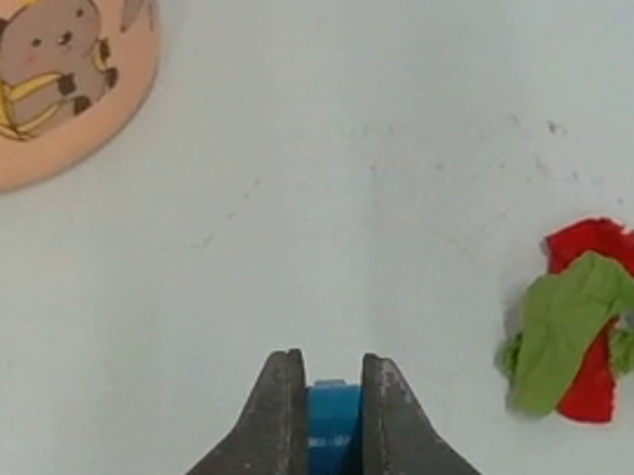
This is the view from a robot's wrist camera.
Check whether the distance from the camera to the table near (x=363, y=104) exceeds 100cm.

No.

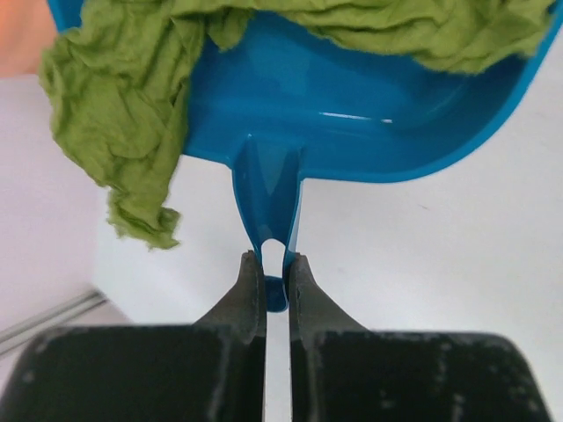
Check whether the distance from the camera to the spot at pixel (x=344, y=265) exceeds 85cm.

No.

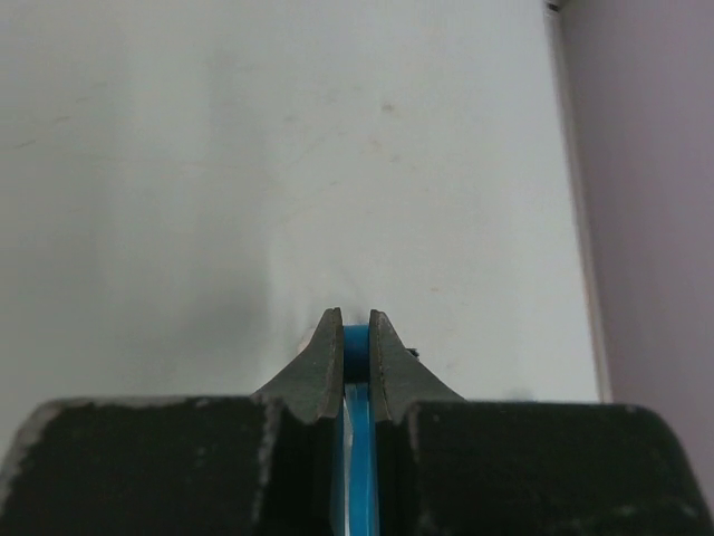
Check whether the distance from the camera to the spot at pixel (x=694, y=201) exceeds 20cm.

Yes.

